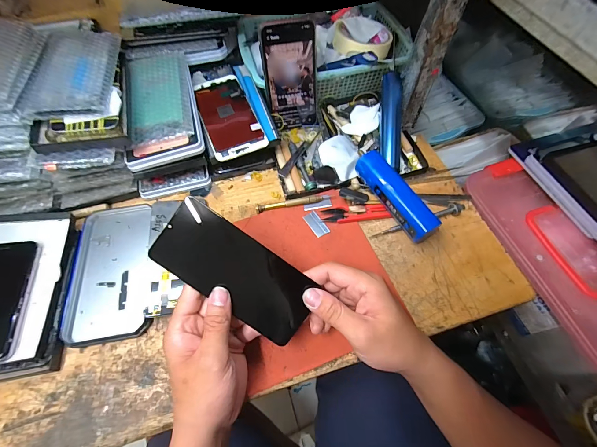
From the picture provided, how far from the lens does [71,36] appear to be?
0.398m

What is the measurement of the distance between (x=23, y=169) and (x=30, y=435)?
279 mm

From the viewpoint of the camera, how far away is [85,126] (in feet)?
1.125

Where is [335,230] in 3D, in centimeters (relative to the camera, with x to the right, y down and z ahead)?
(4.9, 1.0, 38.8)

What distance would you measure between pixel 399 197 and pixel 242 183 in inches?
8.75

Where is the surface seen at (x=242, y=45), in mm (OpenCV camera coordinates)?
(-88, -280, 464)

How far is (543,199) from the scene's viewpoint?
44.7 cm

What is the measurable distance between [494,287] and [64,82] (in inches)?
22.58

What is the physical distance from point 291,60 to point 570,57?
0.298 m

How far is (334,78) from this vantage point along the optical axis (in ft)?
1.505

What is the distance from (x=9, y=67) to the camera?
32.9 cm

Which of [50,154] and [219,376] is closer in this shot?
[219,376]

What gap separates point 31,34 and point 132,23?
0.120 m

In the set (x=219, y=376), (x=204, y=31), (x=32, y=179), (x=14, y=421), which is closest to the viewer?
(x=219, y=376)

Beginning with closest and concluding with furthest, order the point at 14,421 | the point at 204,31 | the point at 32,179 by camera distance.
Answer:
the point at 14,421 < the point at 32,179 < the point at 204,31

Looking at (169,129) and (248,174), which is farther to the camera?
(248,174)

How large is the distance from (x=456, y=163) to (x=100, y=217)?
0.580m

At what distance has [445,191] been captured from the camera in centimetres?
42.4

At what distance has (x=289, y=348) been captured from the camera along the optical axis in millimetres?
323

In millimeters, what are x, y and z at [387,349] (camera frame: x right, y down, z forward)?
(78, 111, 259)

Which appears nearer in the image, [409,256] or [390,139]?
[409,256]

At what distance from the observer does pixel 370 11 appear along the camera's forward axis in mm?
531

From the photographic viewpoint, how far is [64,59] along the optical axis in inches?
14.72
